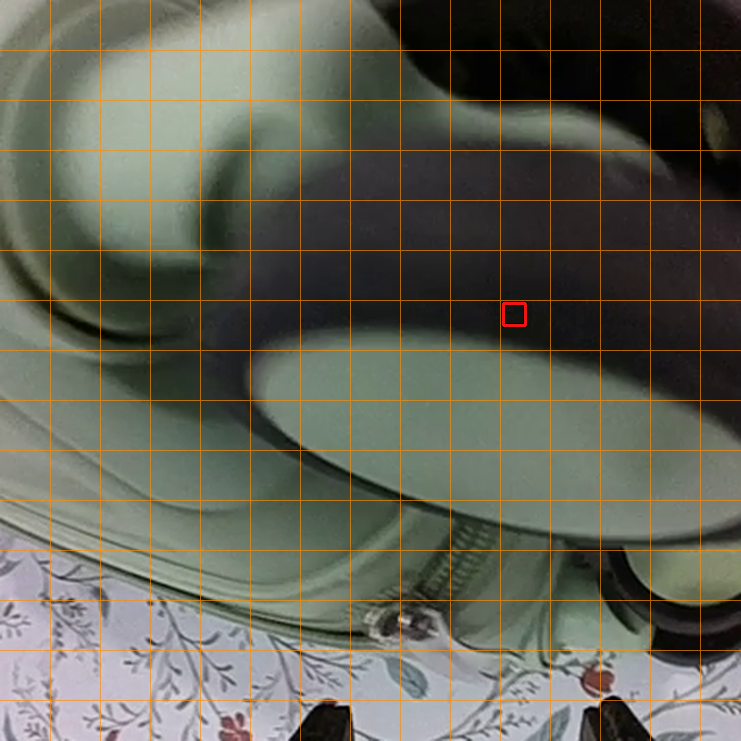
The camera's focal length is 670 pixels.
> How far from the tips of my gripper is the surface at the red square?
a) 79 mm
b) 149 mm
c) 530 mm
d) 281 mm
a
